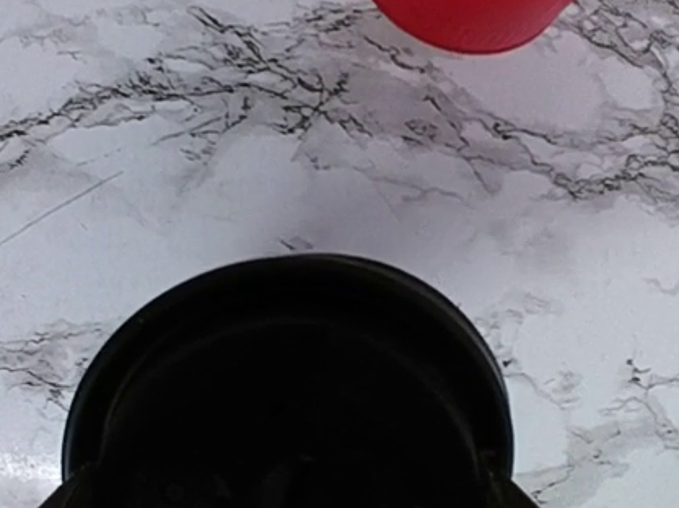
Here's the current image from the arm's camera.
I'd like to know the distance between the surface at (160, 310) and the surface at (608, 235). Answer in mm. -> 214
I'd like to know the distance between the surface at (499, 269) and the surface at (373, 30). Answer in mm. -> 118
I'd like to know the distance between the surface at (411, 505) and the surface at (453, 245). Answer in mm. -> 155
